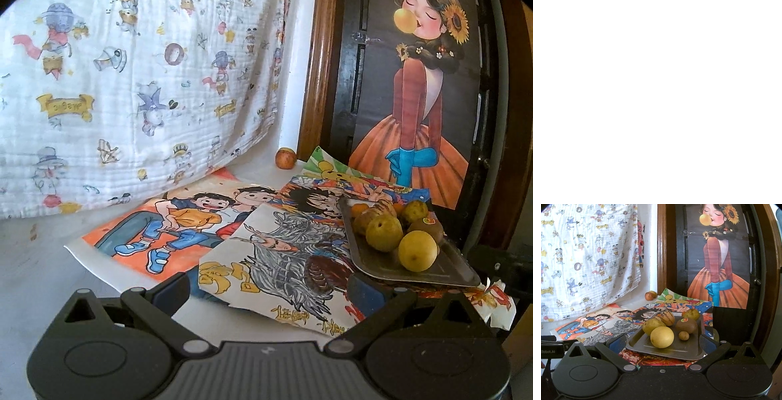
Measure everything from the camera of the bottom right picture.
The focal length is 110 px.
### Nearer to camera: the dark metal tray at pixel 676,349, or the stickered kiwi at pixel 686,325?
Closer: the dark metal tray

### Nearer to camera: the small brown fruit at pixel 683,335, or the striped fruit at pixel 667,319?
Closer: the small brown fruit

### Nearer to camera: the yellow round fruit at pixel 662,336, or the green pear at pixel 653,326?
Closer: the yellow round fruit

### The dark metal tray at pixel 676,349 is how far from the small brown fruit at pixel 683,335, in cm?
That's roughly 4.8 centimeters.

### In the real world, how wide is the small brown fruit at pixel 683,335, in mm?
I'd put it at 30 millimeters.

